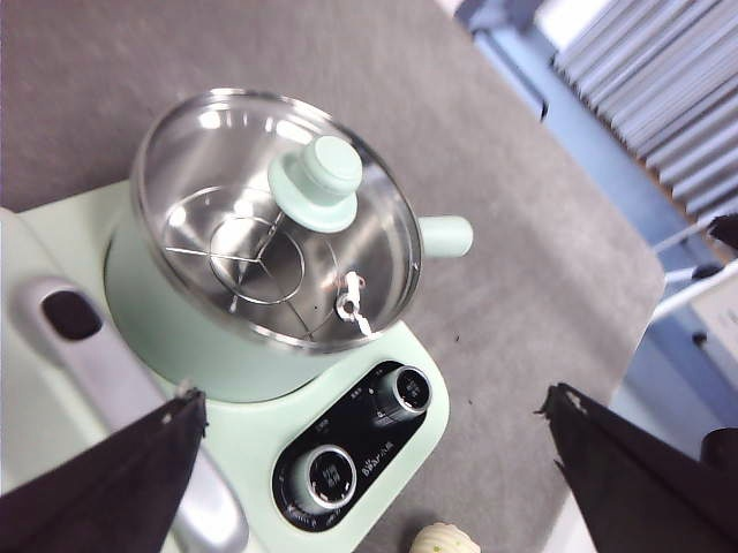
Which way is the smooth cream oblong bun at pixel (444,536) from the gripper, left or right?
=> right
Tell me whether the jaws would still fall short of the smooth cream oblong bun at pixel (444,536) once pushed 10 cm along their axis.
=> yes
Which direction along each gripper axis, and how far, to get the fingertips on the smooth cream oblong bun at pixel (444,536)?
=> right: 4.5 cm, then down: 22.6 cm, then forward: 17.4 cm
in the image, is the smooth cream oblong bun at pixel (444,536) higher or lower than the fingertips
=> lower
